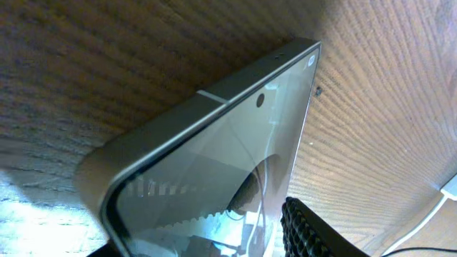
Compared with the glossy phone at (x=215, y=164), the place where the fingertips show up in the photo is lower.
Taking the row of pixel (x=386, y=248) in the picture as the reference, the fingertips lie above it.
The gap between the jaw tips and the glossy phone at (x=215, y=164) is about 3.3 centimeters.
